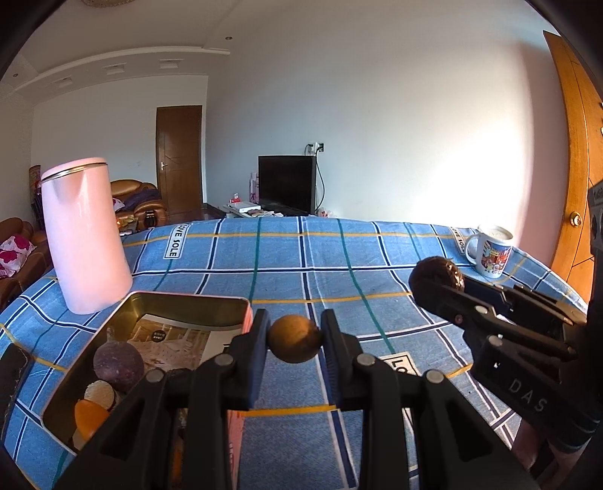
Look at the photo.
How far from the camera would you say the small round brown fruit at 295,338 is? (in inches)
4.0 inches.

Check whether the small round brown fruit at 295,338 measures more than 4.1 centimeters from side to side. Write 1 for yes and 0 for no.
0

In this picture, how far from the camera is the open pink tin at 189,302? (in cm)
22.9 centimeters.

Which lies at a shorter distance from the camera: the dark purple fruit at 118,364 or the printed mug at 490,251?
The dark purple fruit.

